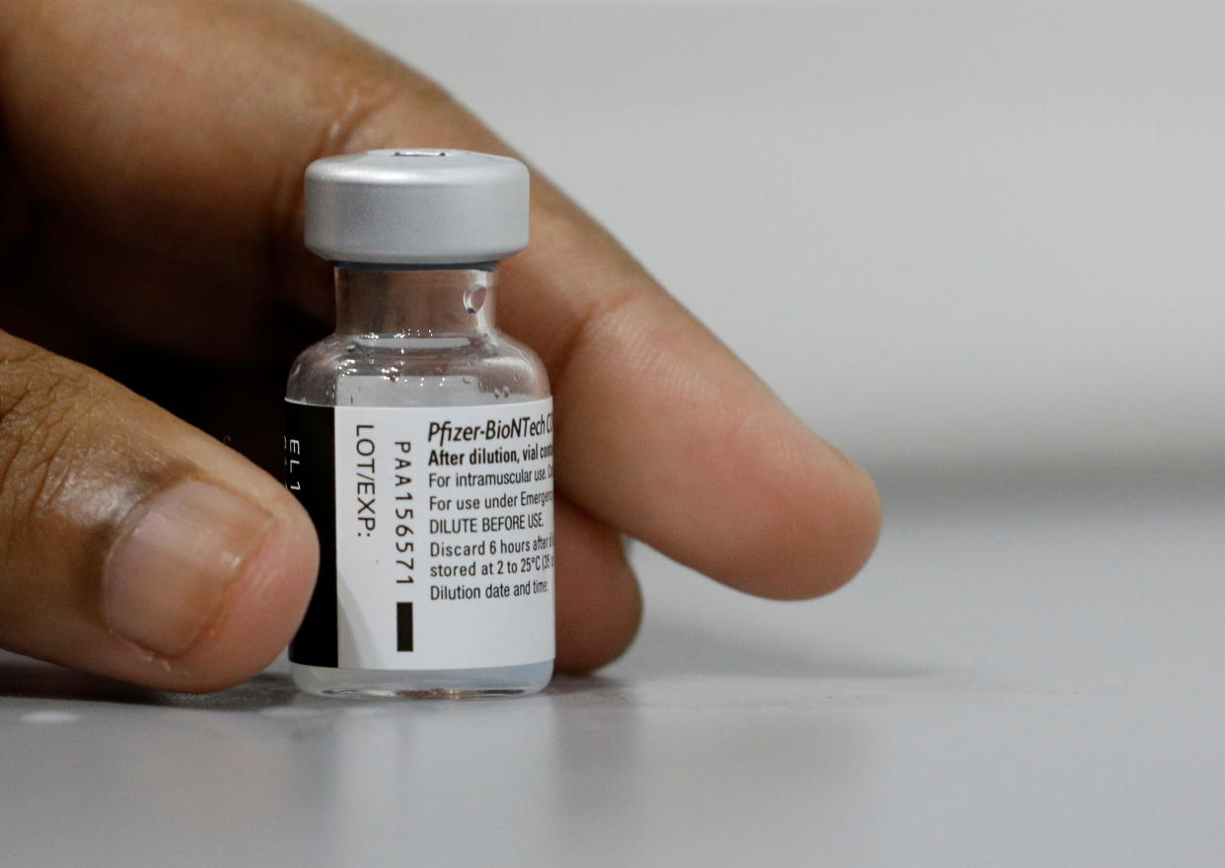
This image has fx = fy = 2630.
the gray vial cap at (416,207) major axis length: 0.5 inches
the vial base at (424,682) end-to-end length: 0.6 inches
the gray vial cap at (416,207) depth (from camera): 6.3 inches
